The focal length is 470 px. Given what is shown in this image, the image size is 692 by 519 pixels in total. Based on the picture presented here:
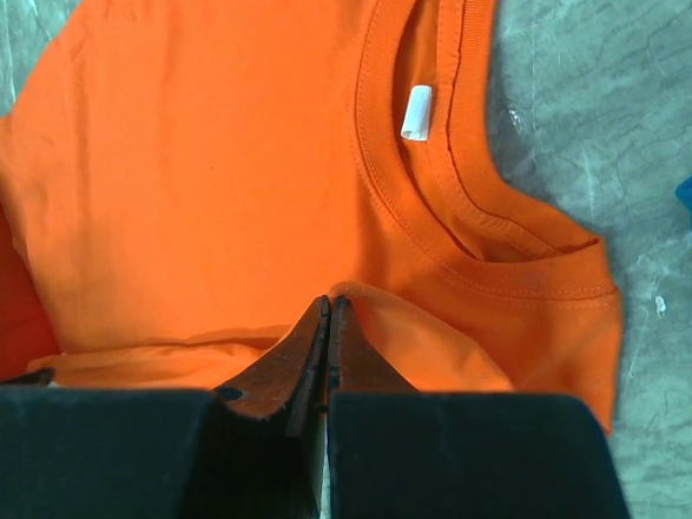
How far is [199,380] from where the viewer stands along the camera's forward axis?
39.9cm

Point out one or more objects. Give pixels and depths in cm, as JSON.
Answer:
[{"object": "collar", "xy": [456, 195], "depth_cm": 20.3}]

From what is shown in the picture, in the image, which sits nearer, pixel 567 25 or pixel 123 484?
pixel 123 484

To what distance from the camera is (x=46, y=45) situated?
41.1 cm

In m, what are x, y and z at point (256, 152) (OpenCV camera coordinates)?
(-0.058, -0.070, 0.301)

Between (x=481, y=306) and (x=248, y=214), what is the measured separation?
0.172 meters

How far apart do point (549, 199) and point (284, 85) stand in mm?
163

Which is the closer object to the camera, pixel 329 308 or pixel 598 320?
pixel 329 308

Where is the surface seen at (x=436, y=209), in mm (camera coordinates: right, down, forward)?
(46, -26, 236)

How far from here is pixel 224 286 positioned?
357 mm

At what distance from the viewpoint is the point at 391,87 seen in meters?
0.228

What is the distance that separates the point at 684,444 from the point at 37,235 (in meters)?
0.598

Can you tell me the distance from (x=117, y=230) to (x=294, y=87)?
247 millimetres

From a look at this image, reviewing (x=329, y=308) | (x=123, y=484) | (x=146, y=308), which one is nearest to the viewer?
(x=123, y=484)

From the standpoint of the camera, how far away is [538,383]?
0.226 metres

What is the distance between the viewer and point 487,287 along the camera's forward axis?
0.746ft

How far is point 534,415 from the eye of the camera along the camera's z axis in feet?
0.108

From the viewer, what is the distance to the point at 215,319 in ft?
1.235
